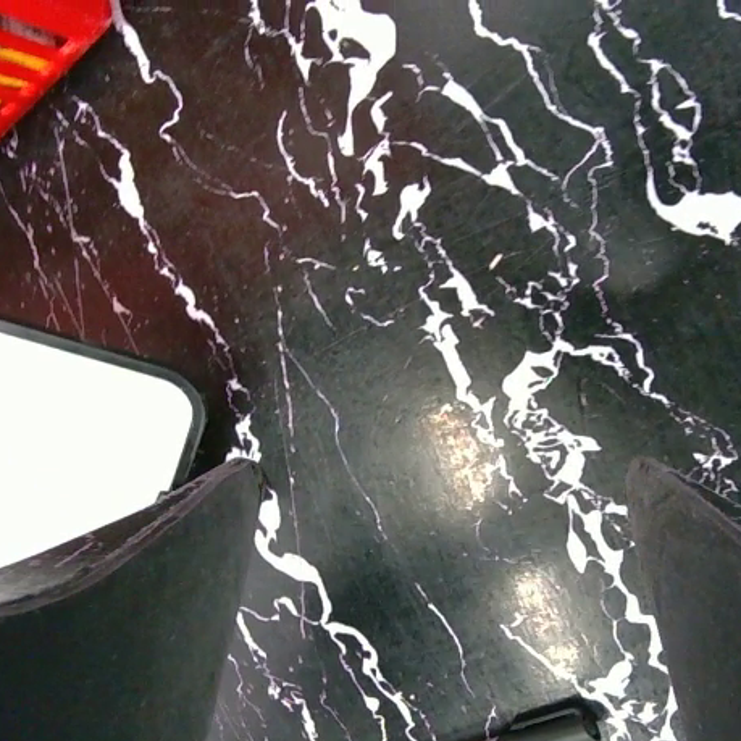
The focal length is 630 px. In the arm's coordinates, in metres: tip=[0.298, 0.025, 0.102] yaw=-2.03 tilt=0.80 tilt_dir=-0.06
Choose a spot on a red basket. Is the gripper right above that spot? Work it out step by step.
Red basket: at (0, 52)
Spot straight below the gripper: (540, 412)
Gap right in the picture: about -0.200 m
Gap up in the picture: about 0.136 m
Picture right, in the arm's axes = (cos(yaw), sin(yaw)) = (cos(-2.03), sin(-2.03)) = (-0.443, -0.896)
Picture up, in the arm's axes = (-sin(yaw), cos(yaw)) = (0.896, -0.443)
Move = gap right * picture right + gap up * picture up = -0.200 * (-0.443, -0.896) + 0.136 * (0.896, -0.443) = (0.210, 0.119) m
Target = tip + move = (0.298, 0.025) + (0.210, 0.119) = (0.508, 0.144) m
Distance to move = sqrt(0.210^2 + 0.119^2) = 0.241 m
Lined up (within 0.02 m)? 0.241 >= 0.02, so no
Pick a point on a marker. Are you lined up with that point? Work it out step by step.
Marker: at (564, 730)
Spot straight below the gripper: (540, 412)
Gap right in the picture: about 0.011 m
Gap up in the picture: about -0.130 m
Picture right, in the arm's axes = (cos(yaw), sin(yaw)) = (cos(-2.03), sin(-2.03)) = (-0.443, -0.896)
Picture up, in the arm's axes = (-sin(yaw), cos(yaw)) = (0.896, -0.443)
Move = gap right * picture right + gap up * picture up = 0.011 * (-0.443, -0.896) + (-0.130) * (0.896, -0.443) = (-0.121, 0.048) m
Target = tip + move = (0.298, 0.025) + (-0.121, 0.048) = (0.177, 0.073) m
Distance to move = sqrt((-0.121)^2 + 0.048^2) = 0.130 m
Lined up (within 0.02 m)? 0.130 >= 0.02, so no
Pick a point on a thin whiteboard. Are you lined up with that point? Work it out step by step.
Thin whiteboard: at (57, 436)
Spot straight below the gripper: (540, 412)
Gap right in the picture: about -0.177 m
Gap up in the picture: about -0.010 m
Picture right, in the arm's axes = (cos(yaw), sin(yaw)) = (cos(-2.03), sin(-2.03)) = (-0.443, -0.896)
Picture up, in the arm's axes = (-sin(yaw), cos(yaw)) = (0.896, -0.443)
Move = gap right * picture right + gap up * picture up = -0.177 * (-0.443, -0.896) + (-0.010) * (0.896, -0.443) = (0.069, 0.163) m
Target = tip + move = (0.298, 0.025) + (0.069, 0.163) = (0.367, 0.188) m
Distance to move = sqrt(0.069^2 + 0.163^2) = 0.177 m
Lined up (within 0.02 m)? 0.177 >= 0.02, so no
